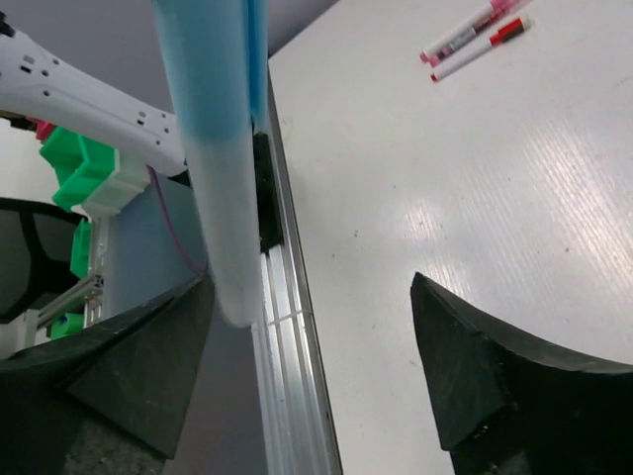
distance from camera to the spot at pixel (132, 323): 9.4 centimeters
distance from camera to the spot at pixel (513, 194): 38.0 centimeters
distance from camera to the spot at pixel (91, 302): 83.2 centimeters
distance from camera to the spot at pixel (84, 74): 38.4 centimeters
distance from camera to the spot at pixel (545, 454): 6.3 centimeters
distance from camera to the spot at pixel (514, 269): 36.2 centimeters
